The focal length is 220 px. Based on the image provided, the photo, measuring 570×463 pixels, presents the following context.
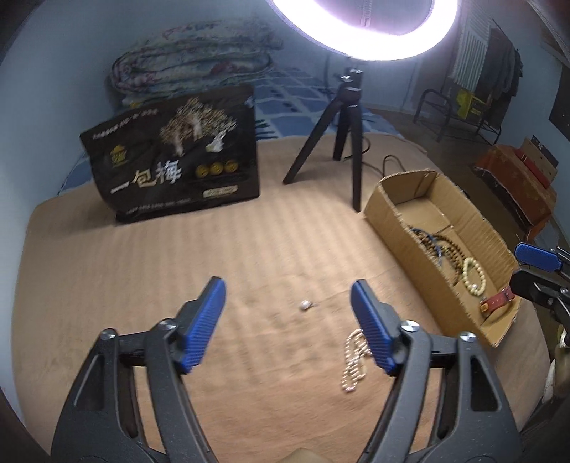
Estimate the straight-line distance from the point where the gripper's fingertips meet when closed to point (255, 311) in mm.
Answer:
104

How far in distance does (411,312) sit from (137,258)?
0.347 meters

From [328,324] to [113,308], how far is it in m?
0.249

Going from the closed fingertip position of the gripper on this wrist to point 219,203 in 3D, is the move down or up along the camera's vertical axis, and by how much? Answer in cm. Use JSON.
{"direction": "up", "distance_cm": 6.4}

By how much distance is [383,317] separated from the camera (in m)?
0.077

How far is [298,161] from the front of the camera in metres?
0.328

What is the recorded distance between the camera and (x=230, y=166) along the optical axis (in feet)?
0.909

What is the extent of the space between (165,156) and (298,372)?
0.291m

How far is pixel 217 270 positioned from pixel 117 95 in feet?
3.112

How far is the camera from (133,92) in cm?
62.6

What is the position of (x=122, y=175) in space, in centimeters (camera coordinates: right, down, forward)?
(-21.9, -6.6, 23.0)

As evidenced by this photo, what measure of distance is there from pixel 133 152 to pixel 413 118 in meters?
2.243

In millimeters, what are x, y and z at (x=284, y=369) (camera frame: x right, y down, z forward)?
(-1, 137, 175)

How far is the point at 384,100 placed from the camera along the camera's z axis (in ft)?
5.282

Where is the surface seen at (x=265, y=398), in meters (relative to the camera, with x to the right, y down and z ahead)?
(-0.018, 0.159, 0.154)

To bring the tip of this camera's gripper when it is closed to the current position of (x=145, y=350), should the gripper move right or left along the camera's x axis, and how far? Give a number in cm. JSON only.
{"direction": "left", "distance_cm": 4.8}

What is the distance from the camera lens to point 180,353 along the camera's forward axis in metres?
0.060

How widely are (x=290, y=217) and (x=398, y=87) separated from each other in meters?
2.004

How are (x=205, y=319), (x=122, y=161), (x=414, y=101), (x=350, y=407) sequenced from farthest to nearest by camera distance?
(x=414, y=101), (x=122, y=161), (x=350, y=407), (x=205, y=319)

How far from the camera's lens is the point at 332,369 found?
0.176m

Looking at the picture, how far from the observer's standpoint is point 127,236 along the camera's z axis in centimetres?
25.4

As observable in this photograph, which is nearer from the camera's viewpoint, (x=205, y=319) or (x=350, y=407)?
(x=205, y=319)

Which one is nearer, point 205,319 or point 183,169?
point 205,319

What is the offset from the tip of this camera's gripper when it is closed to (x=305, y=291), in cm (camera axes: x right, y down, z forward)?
(2.2, 3.9, 10.1)

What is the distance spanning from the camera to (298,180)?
1.168 ft

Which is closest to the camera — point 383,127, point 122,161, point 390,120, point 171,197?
point 122,161

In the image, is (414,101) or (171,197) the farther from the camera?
(414,101)
